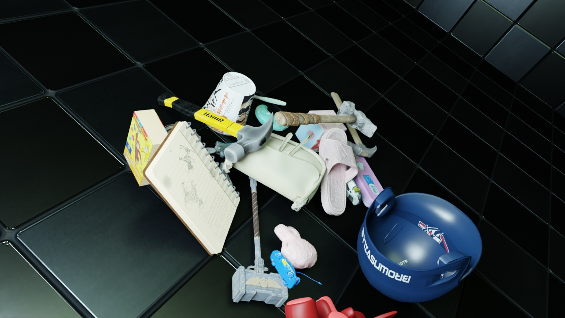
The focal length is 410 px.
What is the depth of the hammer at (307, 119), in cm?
101.7
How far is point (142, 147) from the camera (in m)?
0.790
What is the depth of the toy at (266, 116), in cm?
113.2
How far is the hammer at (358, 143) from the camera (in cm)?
126.3
